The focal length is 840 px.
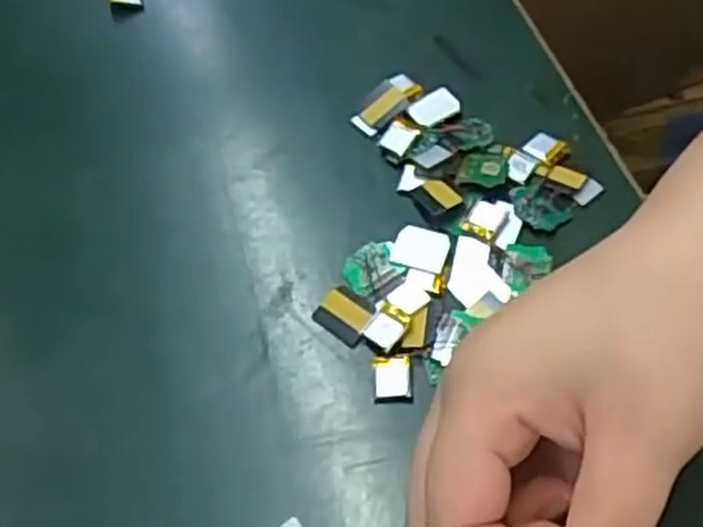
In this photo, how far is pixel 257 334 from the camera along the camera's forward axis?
33.6 centimetres

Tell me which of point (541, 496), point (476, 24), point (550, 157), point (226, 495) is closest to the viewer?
point (541, 496)

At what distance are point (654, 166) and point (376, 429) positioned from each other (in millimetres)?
538

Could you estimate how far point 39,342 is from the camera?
34.5cm

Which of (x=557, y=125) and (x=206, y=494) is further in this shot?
(x=557, y=125)

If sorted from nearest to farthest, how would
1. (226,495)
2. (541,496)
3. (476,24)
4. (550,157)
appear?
(541,496)
(226,495)
(550,157)
(476,24)

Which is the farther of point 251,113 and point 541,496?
point 251,113

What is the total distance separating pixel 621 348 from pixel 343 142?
197mm

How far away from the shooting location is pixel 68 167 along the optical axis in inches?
15.39

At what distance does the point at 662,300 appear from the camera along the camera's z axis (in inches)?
8.66

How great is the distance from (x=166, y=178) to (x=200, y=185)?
1.7 cm

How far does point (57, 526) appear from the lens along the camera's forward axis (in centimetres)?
30.4

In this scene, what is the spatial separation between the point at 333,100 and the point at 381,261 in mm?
92

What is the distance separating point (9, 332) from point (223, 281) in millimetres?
84

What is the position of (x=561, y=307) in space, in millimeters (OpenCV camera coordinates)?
(59, 12, 227)

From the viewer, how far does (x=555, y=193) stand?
35.2cm

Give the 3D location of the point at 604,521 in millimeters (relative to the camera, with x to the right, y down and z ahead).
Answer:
(63, 64, 200)

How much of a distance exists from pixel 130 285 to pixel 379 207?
0.107 meters

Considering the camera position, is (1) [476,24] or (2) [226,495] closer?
(2) [226,495]

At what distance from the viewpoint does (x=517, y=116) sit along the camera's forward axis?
1.227 feet

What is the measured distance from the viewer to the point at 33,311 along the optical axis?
0.353 m

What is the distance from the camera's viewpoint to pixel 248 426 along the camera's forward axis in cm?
31.6

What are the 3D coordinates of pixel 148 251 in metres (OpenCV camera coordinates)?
(-0.083, -0.005, 0.364)
